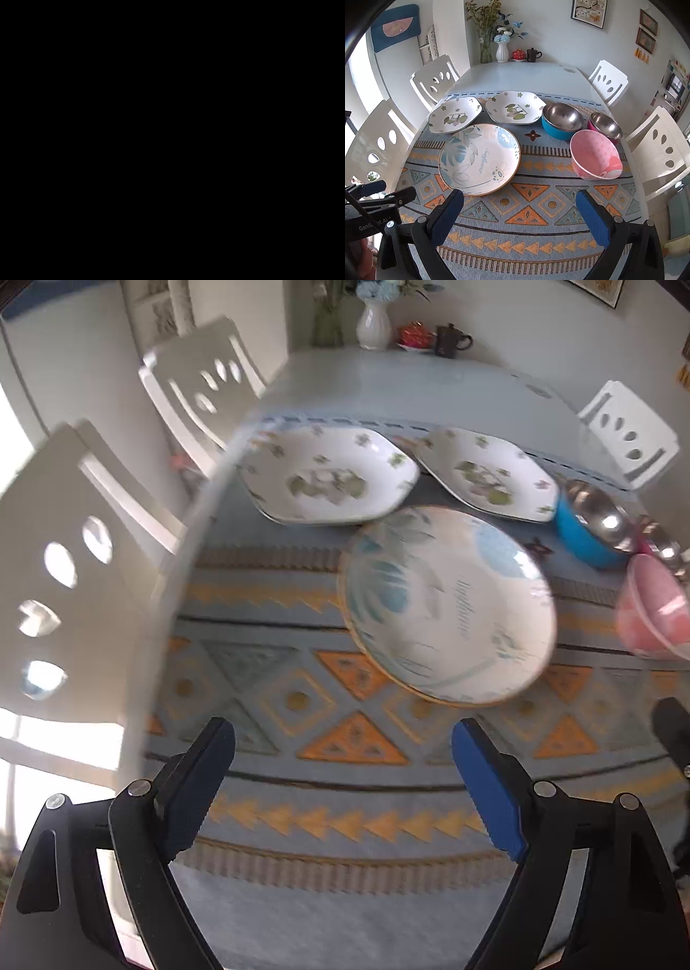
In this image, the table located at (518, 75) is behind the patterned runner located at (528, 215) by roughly 0.385 m.
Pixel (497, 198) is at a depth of 0.268 m.
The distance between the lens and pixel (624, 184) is 0.282 m.
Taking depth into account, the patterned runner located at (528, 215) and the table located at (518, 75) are 0.669 m apart.
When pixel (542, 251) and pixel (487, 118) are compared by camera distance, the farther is pixel (487, 118).
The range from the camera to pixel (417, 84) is 0.414 m.
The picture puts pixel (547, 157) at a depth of 0.331 m.
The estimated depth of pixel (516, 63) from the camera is 0.783 m.
